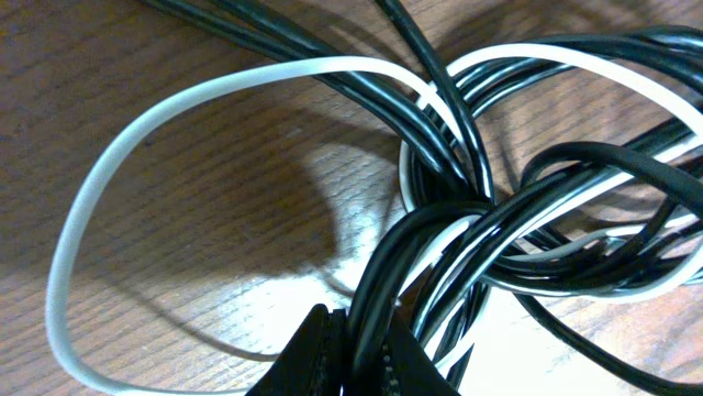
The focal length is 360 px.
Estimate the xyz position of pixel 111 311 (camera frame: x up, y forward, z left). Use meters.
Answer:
(-0.033, 0.102, 0.070)

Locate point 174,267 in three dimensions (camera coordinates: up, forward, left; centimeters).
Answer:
(-2.0, 10.2, 5.2)

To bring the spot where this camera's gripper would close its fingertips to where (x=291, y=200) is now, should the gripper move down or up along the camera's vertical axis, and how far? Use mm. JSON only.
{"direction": "up", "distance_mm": 33}

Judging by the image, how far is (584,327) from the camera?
0.477 ft

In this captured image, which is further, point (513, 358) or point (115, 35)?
point (513, 358)

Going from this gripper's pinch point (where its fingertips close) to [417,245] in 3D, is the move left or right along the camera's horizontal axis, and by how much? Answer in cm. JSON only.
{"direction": "right", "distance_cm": 1.7}

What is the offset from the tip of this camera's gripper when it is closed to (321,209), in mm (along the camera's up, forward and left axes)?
(31, 12, 9)

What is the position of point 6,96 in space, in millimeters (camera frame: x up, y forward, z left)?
(24, 83, 81)

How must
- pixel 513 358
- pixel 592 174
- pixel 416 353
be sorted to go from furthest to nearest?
pixel 513 358, pixel 592 174, pixel 416 353

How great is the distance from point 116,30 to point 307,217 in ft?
0.216

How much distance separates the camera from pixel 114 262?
0.099 meters

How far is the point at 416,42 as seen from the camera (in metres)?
0.094

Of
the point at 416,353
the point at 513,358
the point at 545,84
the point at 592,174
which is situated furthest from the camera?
the point at 513,358

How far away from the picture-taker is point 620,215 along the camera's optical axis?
5.14 inches

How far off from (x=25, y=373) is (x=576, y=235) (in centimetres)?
18.1

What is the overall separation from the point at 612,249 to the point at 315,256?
9.0 centimetres

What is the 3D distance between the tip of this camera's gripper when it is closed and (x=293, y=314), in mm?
27

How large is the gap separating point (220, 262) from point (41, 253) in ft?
0.149

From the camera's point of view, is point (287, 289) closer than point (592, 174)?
No

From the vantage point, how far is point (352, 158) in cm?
10.4

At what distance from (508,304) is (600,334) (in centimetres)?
5.2

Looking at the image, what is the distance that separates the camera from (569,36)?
0.300 feet

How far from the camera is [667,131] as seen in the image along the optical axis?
0.316 feet

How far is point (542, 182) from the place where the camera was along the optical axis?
3.65 inches

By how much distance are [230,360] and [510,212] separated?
9.7 cm

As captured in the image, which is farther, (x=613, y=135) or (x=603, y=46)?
(x=613, y=135)

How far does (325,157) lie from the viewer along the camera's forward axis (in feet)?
0.337
